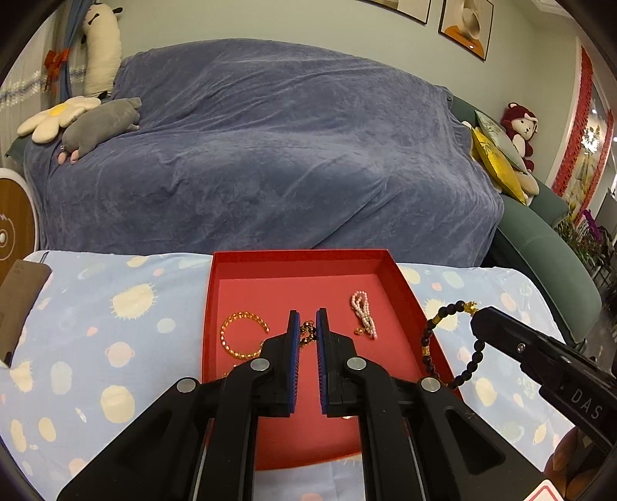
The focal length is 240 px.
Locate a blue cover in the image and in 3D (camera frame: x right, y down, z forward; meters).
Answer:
(270, 154), at (-0.125, -0.329, 0.696)

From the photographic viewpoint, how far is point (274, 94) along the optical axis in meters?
0.868

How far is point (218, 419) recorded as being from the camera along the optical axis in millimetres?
52

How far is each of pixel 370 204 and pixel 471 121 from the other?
1.266 meters

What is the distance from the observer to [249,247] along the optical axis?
769mm

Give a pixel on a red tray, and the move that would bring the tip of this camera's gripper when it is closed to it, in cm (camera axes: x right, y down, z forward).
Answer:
(299,257), offset (-1.4, -3.7, 18.2)

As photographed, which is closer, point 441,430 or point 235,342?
point 441,430

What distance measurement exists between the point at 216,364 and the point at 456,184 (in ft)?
3.459

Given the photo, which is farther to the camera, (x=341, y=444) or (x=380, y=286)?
(x=380, y=286)

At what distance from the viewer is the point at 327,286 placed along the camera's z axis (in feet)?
1.081

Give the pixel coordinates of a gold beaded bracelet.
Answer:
(241, 339)

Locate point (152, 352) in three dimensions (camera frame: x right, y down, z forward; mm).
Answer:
(-176, 105, 211)

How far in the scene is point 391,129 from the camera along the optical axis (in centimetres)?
100.1

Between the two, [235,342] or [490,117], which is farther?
[490,117]

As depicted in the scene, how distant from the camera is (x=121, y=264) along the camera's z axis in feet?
0.918

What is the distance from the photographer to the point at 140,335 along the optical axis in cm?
22.0

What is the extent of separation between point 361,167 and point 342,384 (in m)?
0.783

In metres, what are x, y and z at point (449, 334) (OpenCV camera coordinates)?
(0.206, 0.112, 0.298)

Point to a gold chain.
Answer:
[307,334]

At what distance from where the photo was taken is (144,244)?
2.345 ft

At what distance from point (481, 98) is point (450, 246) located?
1412mm
